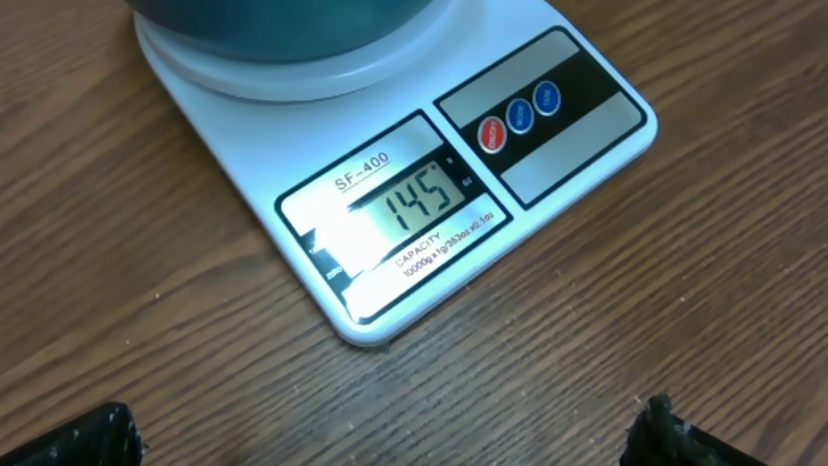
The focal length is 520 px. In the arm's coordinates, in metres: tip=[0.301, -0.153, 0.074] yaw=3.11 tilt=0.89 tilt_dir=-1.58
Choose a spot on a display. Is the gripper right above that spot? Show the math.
Display: at (423, 196)
Where the gripper would land: (395, 457)
Offset right in the picture ≈ 0.010 m
Offset up in the picture ≈ 0.087 m
Picture right, in the arm's axes = (cos(yaw), sin(yaw)) = (cos(3.11), sin(3.11)) = (-1.000, 0.032)
Picture up, in the arm's axes = (-sin(yaw), cos(yaw)) = (-0.032, -1.000)
Move = offset right · picture right + offset up · picture up = 0.010 · (-1.000, 0.032) + 0.087 · (-0.032, -1.000) = (-0.013, -0.087) m
New position = tip + move = (0.301, -0.153) + (-0.013, -0.087) = (0.288, -0.240) m
Distance to move = √((-0.013)² + (-0.087)²) = 0.088 m
Lined up (within 0.02 m)? 0.088 ≥ 0.02, so no
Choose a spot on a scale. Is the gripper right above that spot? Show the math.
Scale: at (409, 148)
Where the gripper would land: (395, 457)
Offset right in the picture ≈ 0.005 m
Offset up in the picture ≈ 0.105 m
Picture right, in the arm's axes = (cos(yaw), sin(yaw)) = (cos(3.11), sin(3.11)) = (-1.000, 0.032)
Picture up, in the arm's axes = (-sin(yaw), cos(yaw)) = (-0.032, -1.000)
Move = offset right · picture right + offset up · picture up = 0.005 · (-1.000, 0.032) + 0.105 · (-0.032, -1.000) = (-0.008, -0.105) m
New position = tip + move = (0.301, -0.153) + (-0.008, -0.105) = (0.293, -0.258) m
Distance to move = √((-0.008)² + (-0.105)²) = 0.105 m
Lined up (within 0.02 m)? 0.105 ≥ 0.02, so no
